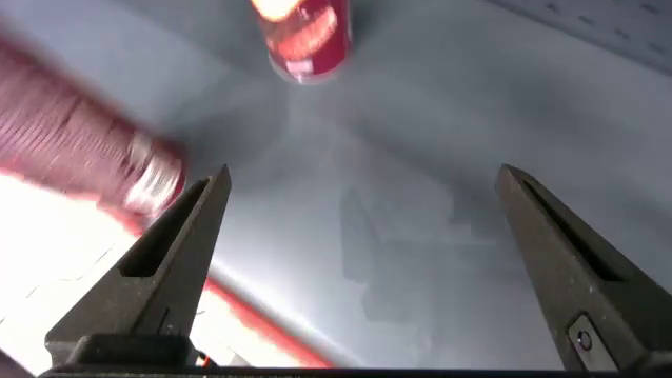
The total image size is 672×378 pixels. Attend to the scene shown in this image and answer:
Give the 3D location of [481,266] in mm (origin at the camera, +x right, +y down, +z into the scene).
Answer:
(94, 50, 225)

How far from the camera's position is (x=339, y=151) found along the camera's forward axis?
256 millimetres

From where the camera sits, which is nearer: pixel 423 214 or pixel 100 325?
pixel 100 325

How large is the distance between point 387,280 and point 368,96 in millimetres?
138

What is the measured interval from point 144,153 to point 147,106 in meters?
0.100

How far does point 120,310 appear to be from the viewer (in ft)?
0.222

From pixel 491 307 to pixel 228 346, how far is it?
0.168 meters

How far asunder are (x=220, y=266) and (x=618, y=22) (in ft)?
1.078

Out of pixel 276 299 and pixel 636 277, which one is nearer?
pixel 636 277

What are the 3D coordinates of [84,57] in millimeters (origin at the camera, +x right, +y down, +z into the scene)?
(-218, -114, 298)

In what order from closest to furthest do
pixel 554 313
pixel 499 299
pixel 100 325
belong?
pixel 100 325
pixel 554 313
pixel 499 299

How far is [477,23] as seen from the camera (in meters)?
0.284

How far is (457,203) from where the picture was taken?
0.784 feet

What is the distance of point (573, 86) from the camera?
26.3 cm

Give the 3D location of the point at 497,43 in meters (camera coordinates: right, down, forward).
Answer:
(0.128, -0.116, 0.277)

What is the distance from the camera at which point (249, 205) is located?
0.247m

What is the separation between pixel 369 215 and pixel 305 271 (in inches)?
2.24

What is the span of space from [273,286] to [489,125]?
192 millimetres

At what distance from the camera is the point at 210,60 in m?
0.289

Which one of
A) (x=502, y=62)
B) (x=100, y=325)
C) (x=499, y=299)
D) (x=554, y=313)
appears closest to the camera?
(x=100, y=325)

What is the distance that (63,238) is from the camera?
26.9 cm

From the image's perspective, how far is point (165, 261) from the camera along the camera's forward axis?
7.9 cm

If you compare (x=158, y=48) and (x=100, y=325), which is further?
(x=158, y=48)
